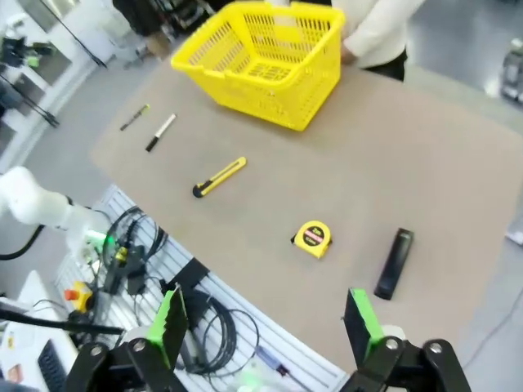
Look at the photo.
(1) Farther one, the tape measure at (313, 237) or the yellow basket?
Solution: the yellow basket
(2) How wide is the tape measure at (313, 237) where the fingers would close on it?
Solution: 0.061 m
(3) Between the tape measure at (313, 237) and the yellow basket at (264, 59), how far is it?
Solution: 0.543 m
